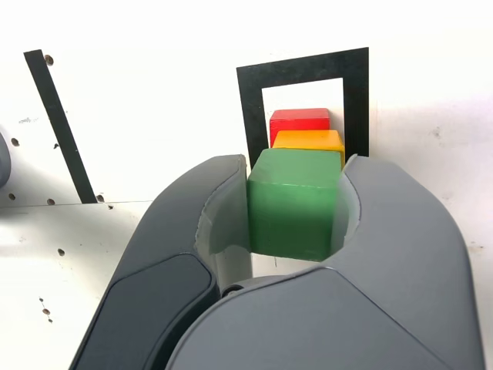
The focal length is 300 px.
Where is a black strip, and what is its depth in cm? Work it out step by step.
Position in the image: (35, 58)
Edges: (32, 50), (89, 203)
Size in pixels = √((89 − 32)² + (203 − 50)²) = 163 px
Actual size ≈ 14.9 cm
Distance = focal length × actual size ÷ size in pixels = 300 × 14.9 ÷ 163 = 27.4 cm
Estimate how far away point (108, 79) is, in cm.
25.8
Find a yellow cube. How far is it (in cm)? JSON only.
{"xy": [327, 140], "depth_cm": 17.3}
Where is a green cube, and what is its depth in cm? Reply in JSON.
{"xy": [285, 227], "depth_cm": 12.4}
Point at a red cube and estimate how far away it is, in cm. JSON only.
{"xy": [313, 119], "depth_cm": 19.9}
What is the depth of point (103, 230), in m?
0.326
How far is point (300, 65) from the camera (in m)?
0.223
